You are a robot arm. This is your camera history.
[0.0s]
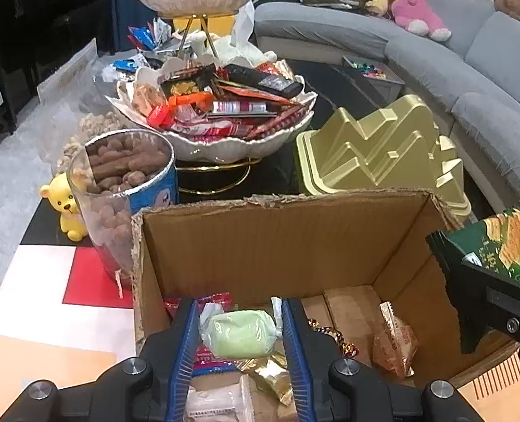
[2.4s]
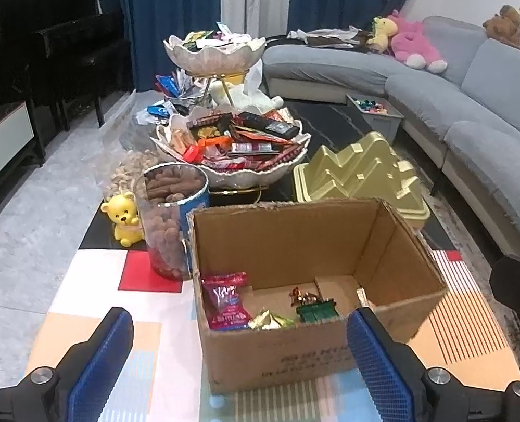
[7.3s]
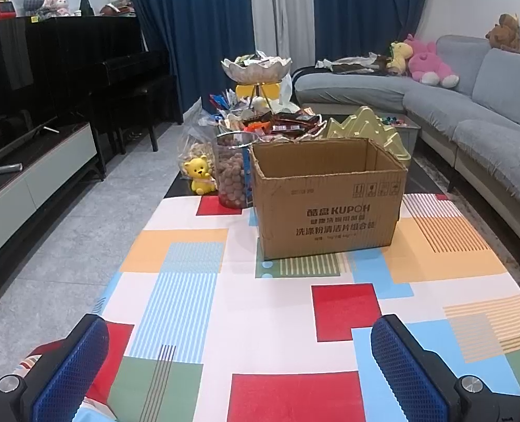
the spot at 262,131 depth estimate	77.7 cm
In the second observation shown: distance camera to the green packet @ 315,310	38.4 cm
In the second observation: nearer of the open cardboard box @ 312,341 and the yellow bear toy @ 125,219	the open cardboard box
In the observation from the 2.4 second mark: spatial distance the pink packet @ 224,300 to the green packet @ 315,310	11.5 cm
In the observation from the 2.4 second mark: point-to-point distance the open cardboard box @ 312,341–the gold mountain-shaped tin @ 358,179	24.8 cm
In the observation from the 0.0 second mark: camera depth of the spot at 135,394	6.7 cm
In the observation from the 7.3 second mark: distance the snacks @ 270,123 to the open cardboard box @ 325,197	36.5 cm
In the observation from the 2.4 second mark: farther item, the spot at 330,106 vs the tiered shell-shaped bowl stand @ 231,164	the spot at 330,106
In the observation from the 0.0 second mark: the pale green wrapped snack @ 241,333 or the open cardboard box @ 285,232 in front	the pale green wrapped snack
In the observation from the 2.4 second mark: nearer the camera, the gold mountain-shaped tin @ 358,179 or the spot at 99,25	the gold mountain-shaped tin @ 358,179
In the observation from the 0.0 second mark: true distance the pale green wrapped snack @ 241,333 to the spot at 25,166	137.6 cm
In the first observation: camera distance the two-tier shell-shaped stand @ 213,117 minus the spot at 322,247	10.9 cm
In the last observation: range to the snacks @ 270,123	76.6 cm
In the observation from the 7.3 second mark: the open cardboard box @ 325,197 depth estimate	46.6 cm
